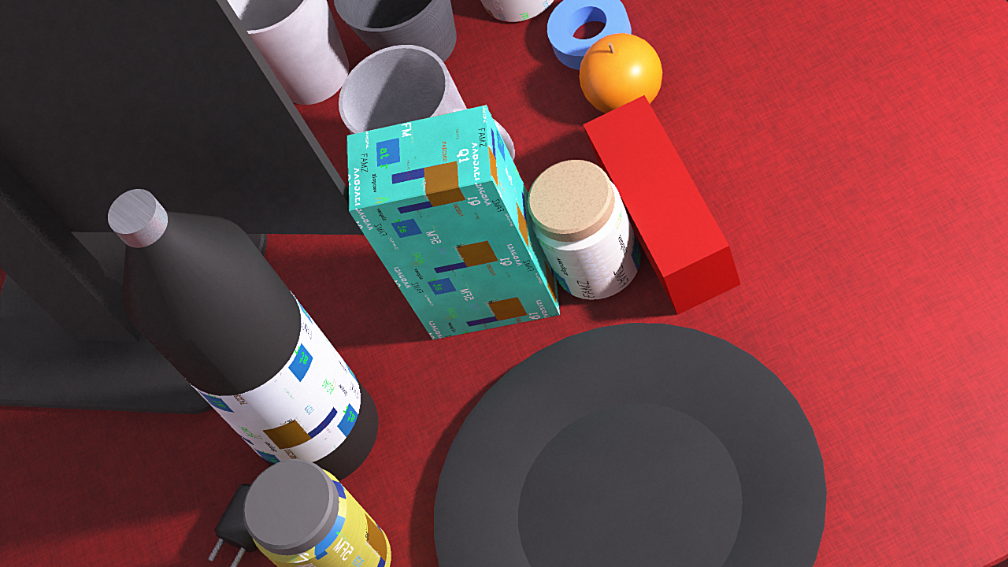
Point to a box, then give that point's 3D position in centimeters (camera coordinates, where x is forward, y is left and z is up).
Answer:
[451,222], at (112.0, 3.4, 4.0)

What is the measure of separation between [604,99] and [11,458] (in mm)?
525

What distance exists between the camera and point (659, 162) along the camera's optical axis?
3.974ft

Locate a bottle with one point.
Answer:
(240, 336)

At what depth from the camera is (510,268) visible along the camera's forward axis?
1.176 metres

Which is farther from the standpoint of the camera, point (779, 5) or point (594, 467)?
point (779, 5)

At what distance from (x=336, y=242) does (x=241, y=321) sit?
11.52 inches

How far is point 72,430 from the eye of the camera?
51.19 inches

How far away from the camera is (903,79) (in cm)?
125.7

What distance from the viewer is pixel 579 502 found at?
1.158 meters

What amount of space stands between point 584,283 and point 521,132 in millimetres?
170

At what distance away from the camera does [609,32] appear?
4.348 feet

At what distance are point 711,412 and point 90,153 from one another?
1.465 ft

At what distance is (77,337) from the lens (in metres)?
1.323

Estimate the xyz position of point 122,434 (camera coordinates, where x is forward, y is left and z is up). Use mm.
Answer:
(1286, 287, -113)

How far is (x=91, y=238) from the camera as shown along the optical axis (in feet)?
4.505

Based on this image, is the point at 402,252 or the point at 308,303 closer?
the point at 402,252

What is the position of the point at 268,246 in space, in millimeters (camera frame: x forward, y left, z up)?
(1335, 183, 29)

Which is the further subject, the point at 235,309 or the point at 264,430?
the point at 264,430
